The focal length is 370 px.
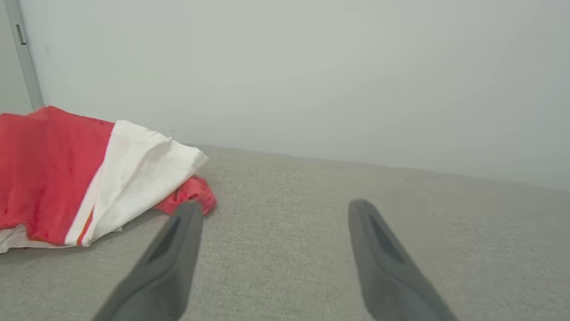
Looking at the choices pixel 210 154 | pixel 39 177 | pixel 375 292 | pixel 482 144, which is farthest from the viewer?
pixel 482 144

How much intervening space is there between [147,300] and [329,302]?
0.210 m

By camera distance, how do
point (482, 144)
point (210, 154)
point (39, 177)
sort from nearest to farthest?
point (39, 177), point (210, 154), point (482, 144)

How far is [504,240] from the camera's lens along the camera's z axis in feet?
1.103

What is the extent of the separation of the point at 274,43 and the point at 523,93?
0.427m

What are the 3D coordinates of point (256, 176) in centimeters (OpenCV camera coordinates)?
(-3.4, 1.9, 43.9)

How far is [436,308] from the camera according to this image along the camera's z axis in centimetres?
6.6

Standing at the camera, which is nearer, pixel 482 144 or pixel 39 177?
pixel 39 177

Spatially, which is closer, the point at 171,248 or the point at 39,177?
the point at 171,248

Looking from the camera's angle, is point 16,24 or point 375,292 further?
point 16,24

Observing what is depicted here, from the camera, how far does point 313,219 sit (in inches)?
13.85

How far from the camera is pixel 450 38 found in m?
0.599

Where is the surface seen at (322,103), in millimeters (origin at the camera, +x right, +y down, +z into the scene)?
(67, -102, 674)

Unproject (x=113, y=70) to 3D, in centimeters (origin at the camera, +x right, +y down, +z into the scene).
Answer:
(-32.8, -17.2, 71.4)

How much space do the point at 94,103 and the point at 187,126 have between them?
199mm

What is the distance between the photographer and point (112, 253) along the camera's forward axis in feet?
0.978

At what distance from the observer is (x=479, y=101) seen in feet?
2.068

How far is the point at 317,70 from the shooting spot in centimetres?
65.3

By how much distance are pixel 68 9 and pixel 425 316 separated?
31.61 inches

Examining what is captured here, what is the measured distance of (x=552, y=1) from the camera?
55.6 cm

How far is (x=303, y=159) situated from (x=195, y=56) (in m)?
0.318

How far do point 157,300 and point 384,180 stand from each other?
1.316ft

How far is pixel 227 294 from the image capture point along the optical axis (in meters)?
0.262
